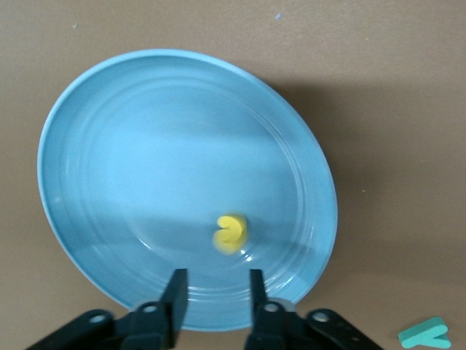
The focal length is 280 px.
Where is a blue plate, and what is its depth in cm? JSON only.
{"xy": [164, 141], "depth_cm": 18.5}
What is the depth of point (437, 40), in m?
0.146
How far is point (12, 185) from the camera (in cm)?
22.9
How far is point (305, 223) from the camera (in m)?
0.179
